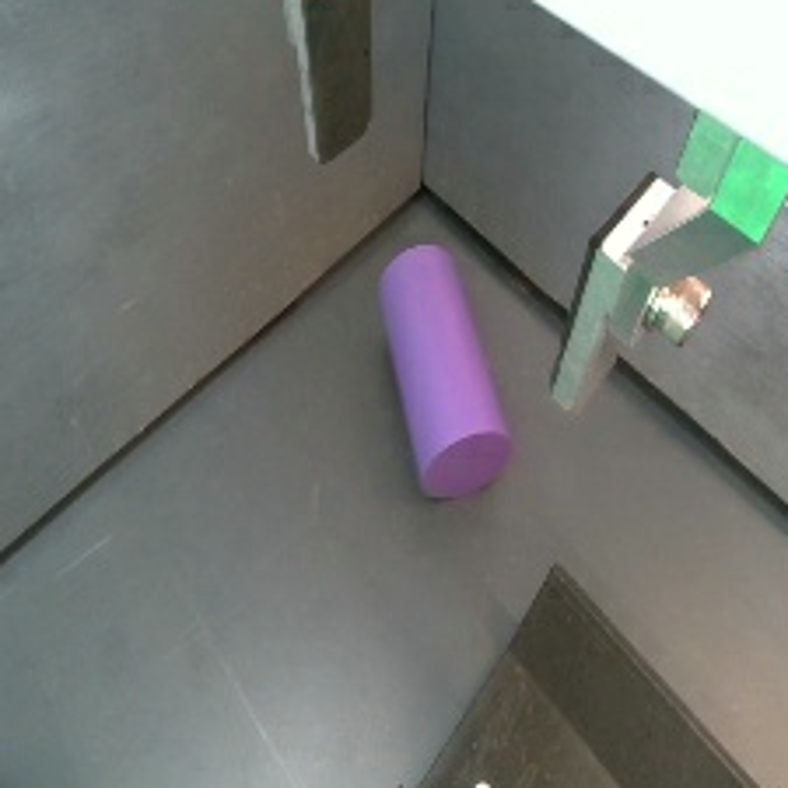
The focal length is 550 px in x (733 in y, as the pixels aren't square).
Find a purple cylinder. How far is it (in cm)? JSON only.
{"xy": [453, 411], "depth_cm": 27.4}
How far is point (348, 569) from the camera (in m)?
0.286
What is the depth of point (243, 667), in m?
0.264
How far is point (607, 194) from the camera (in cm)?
33.7
